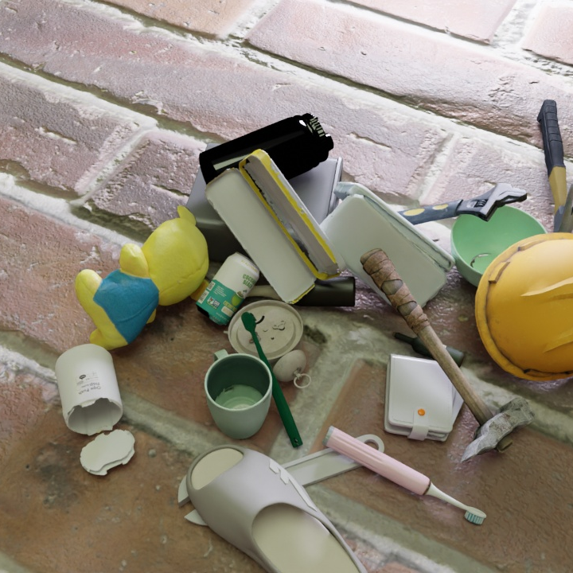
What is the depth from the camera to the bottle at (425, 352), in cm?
104.5
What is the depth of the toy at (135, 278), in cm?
102.7
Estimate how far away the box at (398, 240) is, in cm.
107.1
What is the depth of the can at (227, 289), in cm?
105.9
